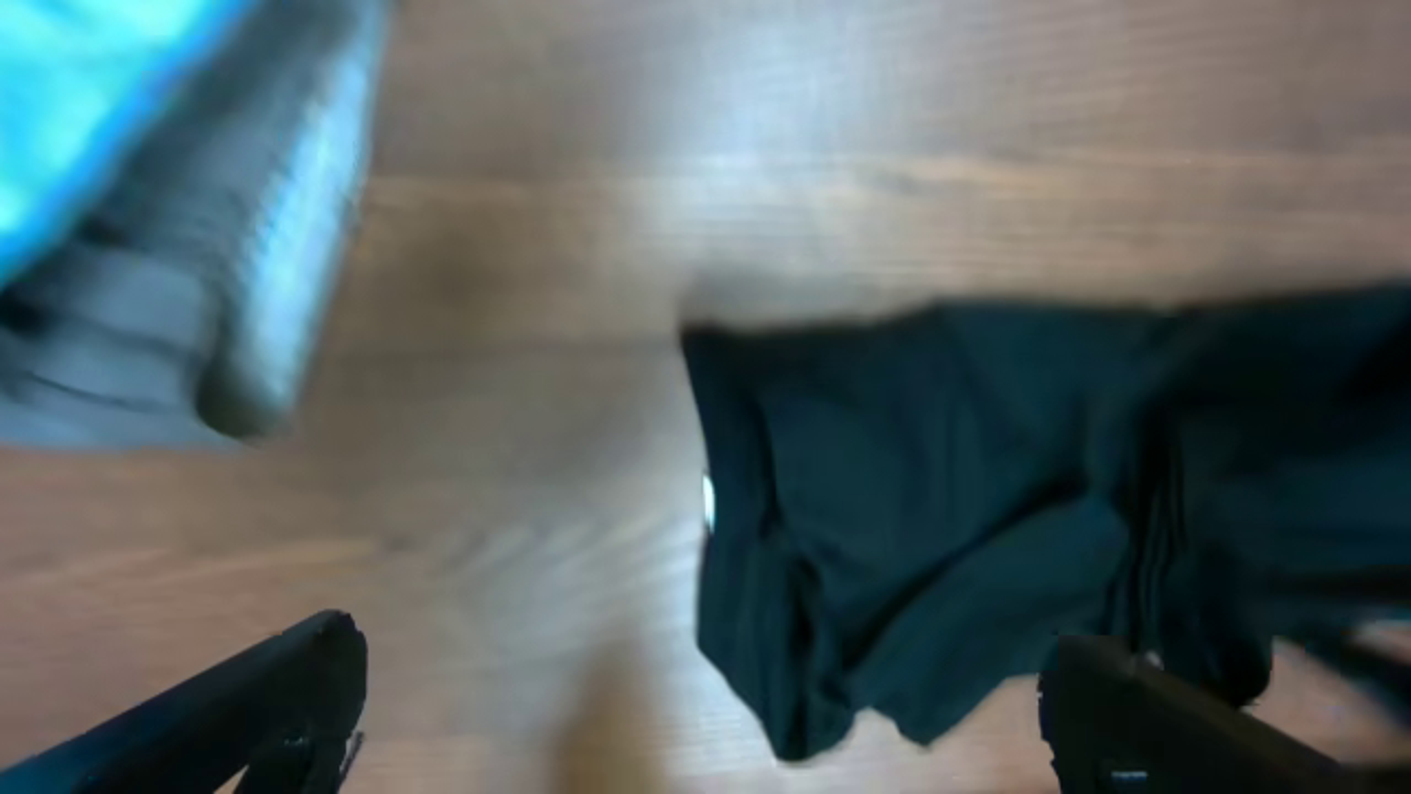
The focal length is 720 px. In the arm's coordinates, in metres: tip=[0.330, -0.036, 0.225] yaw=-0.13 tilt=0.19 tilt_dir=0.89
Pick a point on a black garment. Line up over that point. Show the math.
Black garment: at (1010, 475)
Going straight down, the gripper lands at: (653, 322)
Error right in the image ≈ 0.170 m
Error up in the image ≈ -0.072 m
Image right, in the arm's axes = (cos(yaw), sin(yaw)) = (cos(-0.13), sin(-0.13)) = (0.992, -0.130)
Image up, in the arm's axes = (-sin(yaw), cos(yaw)) = (0.130, 0.992)
Move = error right × image right + error up × image up = 0.170 × (0.992, -0.130) + (-0.072) × (0.130, 0.992) = (0.159, -0.094) m
Target = tip + move = (0.330, -0.036) + (0.159, -0.094) = (0.489, -0.130) m
Length of the move = √(0.159² + (-0.094)²) = 0.185 m
Lined up to begin with (within 0.02 m)? 0.185 ≥ 0.02, so no
